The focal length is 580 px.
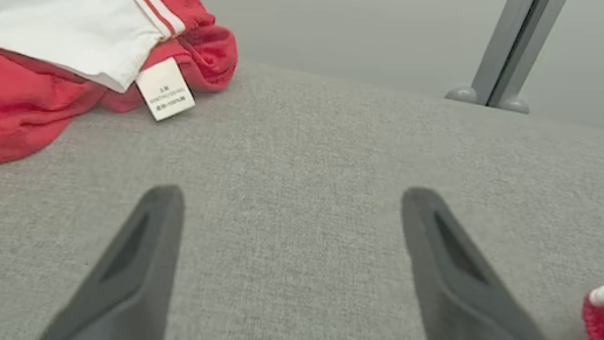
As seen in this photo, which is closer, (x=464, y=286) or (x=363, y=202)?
(x=464, y=286)

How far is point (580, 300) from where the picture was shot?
26.5 centimetres

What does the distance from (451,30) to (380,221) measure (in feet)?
1.53

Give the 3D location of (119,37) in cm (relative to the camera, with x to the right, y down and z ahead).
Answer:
(-10.3, -7.5, 32.5)

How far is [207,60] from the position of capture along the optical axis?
1.208 ft

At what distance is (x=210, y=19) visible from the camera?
1.211 feet

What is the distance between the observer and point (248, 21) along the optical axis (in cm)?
70.4

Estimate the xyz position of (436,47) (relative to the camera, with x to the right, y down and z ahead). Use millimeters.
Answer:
(167, -153, 703)

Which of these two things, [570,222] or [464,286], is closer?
[464,286]

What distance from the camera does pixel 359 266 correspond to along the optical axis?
0.26 m

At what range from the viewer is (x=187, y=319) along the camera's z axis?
0.23m

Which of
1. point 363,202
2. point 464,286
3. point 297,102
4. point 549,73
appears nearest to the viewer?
point 464,286

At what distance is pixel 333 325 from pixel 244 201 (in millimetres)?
82

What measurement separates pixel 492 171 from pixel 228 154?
161 mm

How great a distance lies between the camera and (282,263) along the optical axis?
0.26 meters

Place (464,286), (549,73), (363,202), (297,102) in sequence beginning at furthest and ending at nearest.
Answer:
(549,73), (297,102), (363,202), (464,286)

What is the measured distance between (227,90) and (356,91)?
96mm

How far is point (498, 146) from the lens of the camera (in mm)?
377

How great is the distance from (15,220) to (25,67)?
0.09 meters

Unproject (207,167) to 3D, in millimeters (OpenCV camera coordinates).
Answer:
(-50, -1, 304)

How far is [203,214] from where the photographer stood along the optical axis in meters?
0.27

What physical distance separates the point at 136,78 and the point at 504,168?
0.749 ft

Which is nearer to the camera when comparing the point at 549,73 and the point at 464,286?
the point at 464,286
